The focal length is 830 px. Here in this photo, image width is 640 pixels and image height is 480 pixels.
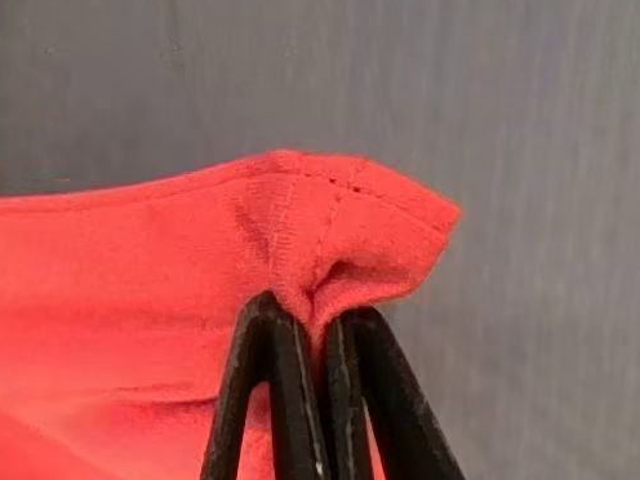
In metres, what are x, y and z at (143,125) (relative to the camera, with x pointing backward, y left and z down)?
(-0.198, 0.042, -0.027)

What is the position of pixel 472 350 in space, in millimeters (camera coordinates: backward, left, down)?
(-203, -36, 27)

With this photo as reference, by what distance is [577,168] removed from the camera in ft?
0.671

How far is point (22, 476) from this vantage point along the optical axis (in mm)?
179

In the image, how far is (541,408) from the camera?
8.07 inches

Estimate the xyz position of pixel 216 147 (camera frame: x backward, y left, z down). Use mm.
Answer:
(-199, 25, -22)

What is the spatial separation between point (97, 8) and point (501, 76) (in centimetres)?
9.6

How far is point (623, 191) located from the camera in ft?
0.674

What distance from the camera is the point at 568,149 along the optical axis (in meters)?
0.204

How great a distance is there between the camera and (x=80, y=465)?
7.05 inches

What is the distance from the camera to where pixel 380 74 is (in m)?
0.202

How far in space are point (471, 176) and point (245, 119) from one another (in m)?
0.055

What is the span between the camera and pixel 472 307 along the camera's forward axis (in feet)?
0.667

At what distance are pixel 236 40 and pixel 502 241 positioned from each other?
0.079 metres

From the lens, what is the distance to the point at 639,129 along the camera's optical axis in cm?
20.6
